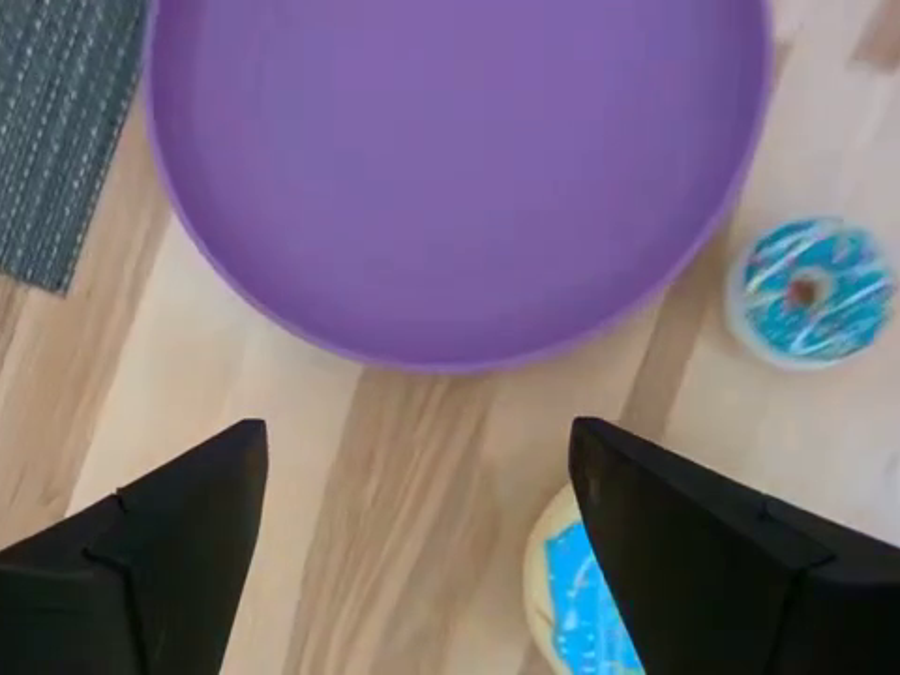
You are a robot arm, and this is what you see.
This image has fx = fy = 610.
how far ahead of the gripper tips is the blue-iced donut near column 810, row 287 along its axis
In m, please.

approx. 0.089 meters

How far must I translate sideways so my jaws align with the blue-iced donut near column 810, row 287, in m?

0.130 meters to the right

